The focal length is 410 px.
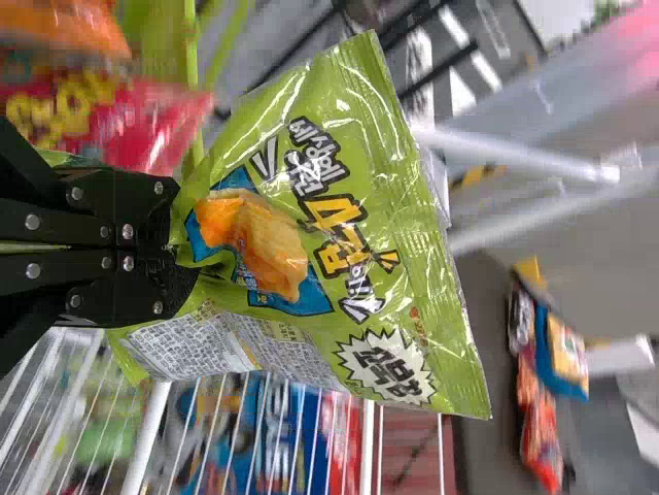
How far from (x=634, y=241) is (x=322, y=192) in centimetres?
157.5

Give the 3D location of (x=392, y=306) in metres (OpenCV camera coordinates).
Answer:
(0.023, 0.024, 0.160)

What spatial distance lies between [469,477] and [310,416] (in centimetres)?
62.0

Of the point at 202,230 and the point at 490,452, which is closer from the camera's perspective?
the point at 202,230

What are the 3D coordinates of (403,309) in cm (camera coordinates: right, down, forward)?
(2.7, 2.6, 16.1)

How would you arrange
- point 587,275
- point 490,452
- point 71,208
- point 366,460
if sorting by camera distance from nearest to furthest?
1. point 71,208
2. point 366,460
3. point 490,452
4. point 587,275

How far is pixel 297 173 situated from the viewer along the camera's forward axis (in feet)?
0.479

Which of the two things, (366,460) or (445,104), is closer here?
(366,460)

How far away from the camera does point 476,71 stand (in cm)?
497.2

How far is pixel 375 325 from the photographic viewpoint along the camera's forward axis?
161 millimetres

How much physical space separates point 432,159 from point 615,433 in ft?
12.903

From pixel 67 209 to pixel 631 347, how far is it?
245.6 centimetres

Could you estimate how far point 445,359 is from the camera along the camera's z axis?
172 millimetres

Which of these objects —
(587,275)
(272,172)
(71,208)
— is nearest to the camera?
(71,208)

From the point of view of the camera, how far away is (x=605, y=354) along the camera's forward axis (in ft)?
6.717

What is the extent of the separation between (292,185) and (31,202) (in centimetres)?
7.7

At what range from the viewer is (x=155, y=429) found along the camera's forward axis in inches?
12.24

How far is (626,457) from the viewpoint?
4.049 meters

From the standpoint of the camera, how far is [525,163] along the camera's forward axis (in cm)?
37.5

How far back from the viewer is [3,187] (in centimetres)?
10.3

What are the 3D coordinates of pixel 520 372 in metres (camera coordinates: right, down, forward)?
(0.544, 0.373, 1.178)

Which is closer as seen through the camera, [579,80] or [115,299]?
[115,299]

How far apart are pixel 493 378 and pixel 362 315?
1.075 metres
